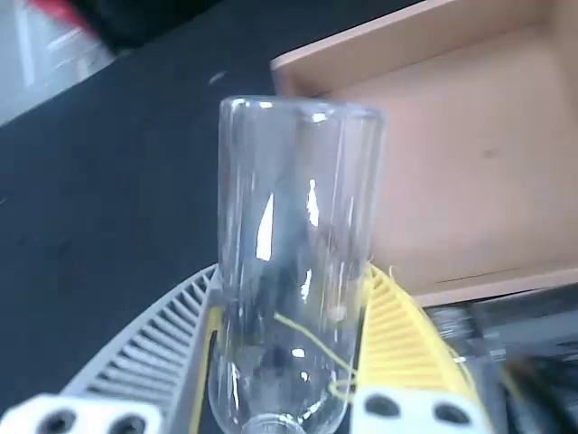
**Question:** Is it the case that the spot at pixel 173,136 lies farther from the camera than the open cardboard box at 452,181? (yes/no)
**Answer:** Yes

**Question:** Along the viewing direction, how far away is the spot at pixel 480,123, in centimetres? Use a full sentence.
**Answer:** Measured from the camera, the spot at pixel 480,123 is 26.8cm away.

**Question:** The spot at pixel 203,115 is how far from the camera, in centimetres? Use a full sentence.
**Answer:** In this image, the depth of the spot at pixel 203,115 is roughly 33.3cm.

